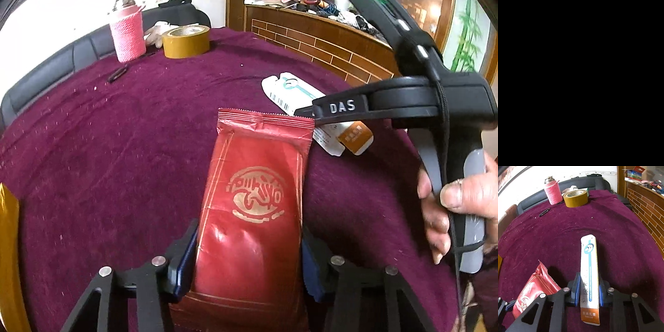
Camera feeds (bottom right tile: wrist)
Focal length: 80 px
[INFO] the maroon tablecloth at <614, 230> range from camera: 0.178 m
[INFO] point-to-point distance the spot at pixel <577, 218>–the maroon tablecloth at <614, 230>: 0.119 m
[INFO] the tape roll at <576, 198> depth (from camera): 0.265 m
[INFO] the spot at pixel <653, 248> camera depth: 0.124 m
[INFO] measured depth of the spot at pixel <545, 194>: 1.019 m
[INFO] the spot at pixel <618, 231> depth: 0.173 m
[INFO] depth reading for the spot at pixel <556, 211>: 0.312 m
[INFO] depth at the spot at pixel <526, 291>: 0.099 m
